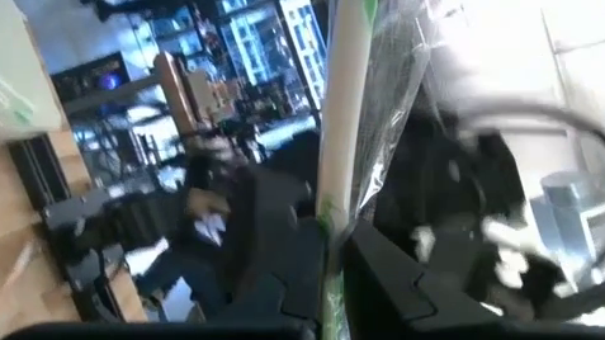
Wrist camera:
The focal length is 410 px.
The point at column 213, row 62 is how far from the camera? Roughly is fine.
about 3.9 m

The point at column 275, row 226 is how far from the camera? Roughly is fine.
about 0.2 m

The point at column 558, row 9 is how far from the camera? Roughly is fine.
about 2.6 m

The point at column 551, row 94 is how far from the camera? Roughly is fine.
about 2.8 m

